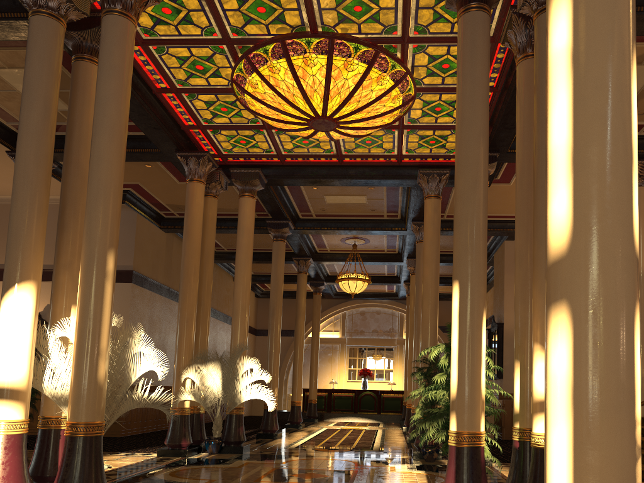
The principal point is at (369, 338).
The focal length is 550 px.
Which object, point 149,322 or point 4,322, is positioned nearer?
point 4,322

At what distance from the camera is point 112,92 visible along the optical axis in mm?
5897

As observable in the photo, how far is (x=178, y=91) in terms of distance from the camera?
9006 mm

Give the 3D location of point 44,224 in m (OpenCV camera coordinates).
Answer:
(-3.52, -1.24, 5.96)

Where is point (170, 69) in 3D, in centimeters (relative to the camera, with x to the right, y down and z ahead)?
(-307, -417, 845)

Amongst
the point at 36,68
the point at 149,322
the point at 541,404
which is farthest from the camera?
the point at 149,322

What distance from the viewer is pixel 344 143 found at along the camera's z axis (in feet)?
35.5

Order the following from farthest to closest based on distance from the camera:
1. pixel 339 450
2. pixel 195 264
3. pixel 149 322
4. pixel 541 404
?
pixel 149 322
pixel 339 450
pixel 195 264
pixel 541 404

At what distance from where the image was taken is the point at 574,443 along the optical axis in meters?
2.02

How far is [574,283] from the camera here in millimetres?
2078

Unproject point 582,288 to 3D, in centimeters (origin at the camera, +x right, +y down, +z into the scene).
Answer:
(82, -19, 206)

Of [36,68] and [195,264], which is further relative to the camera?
[195,264]

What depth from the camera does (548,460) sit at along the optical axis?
2127mm

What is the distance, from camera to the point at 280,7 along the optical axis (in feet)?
23.0

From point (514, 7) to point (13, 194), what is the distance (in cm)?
603

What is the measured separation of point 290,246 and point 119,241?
16.9ft

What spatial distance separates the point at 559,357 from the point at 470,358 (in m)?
3.34

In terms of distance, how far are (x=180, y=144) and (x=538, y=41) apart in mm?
7252

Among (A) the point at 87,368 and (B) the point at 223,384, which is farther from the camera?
(B) the point at 223,384

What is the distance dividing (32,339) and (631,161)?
5.92 metres

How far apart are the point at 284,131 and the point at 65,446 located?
6312 mm

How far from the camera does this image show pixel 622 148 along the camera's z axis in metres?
2.09

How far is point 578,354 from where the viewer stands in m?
2.04
